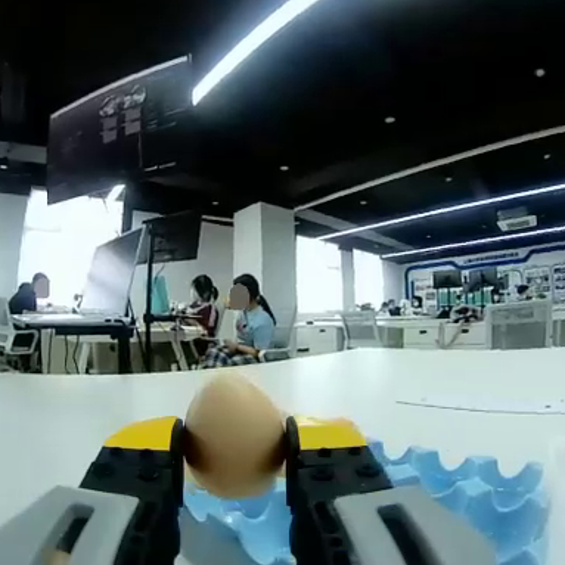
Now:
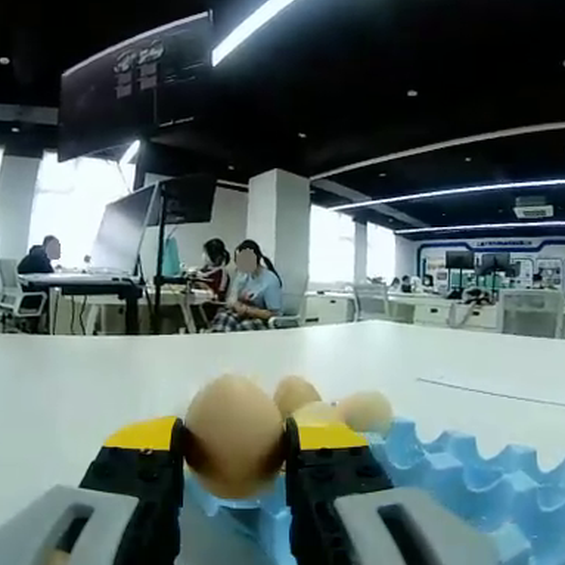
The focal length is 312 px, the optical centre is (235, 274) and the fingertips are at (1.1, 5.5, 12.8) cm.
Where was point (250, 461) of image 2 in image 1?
[249, 464]
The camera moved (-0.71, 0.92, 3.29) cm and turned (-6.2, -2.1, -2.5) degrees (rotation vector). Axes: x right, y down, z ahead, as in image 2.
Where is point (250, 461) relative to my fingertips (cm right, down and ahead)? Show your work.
Same point in image 1: (249, 464)
Lens distortion: too large to triangulate
Depth ≈ 9.2 cm
Right of the camera ≈ 0.5 cm
Down from the camera ≈ 6.4 cm
From the fingertips = (right, down, depth) - fingertips = (0.5, 6.4, 9.2) - (1.1, 5.5, 12.8) = (-0.6, 0.9, -3.6) cm
Between the fingers? maybe
